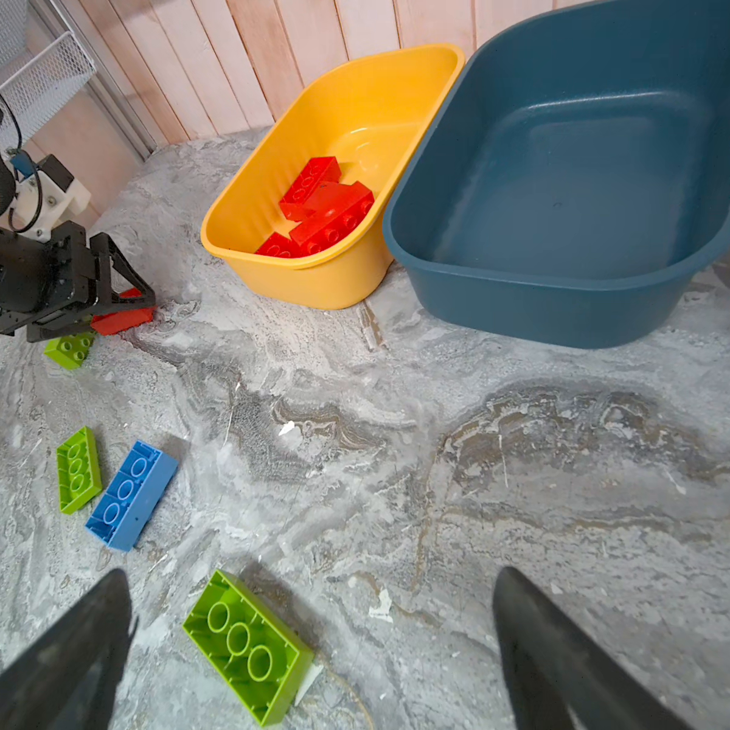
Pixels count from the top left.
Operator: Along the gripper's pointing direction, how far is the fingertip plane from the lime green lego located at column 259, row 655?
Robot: 5.8 cm
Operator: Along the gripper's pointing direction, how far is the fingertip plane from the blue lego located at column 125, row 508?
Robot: 15.5 cm
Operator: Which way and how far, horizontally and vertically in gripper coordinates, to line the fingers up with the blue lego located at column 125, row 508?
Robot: left by 13.8 cm, then down by 13.2 cm
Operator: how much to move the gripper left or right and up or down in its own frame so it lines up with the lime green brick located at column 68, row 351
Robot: left by 26.4 cm, then down by 9.7 cm
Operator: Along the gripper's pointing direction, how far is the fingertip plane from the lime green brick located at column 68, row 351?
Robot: 32.6 cm
